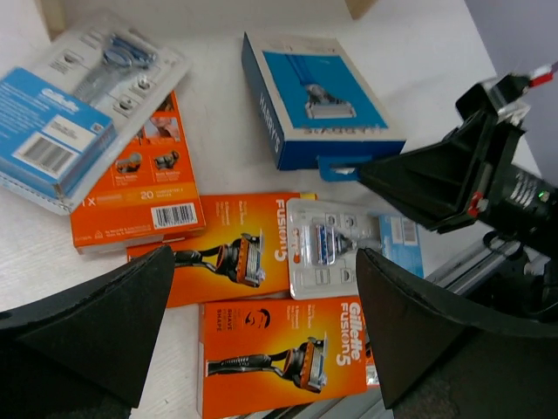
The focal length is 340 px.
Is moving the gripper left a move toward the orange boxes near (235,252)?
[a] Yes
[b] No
a
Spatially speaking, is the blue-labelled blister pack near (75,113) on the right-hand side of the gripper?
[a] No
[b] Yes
a
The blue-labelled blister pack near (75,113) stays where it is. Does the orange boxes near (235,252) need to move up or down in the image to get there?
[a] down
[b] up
b
